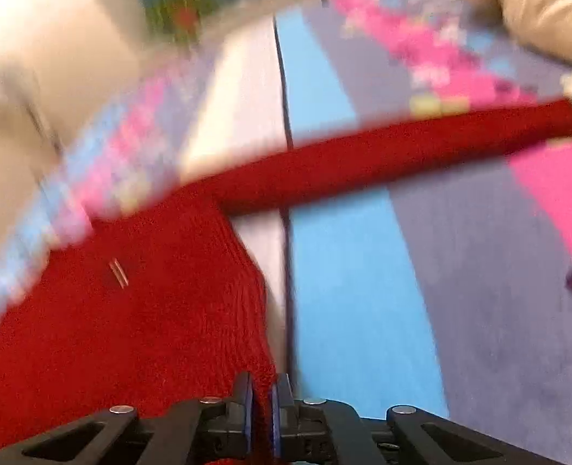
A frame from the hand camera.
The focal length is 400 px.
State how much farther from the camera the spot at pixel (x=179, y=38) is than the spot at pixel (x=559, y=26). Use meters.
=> 1.5 metres.
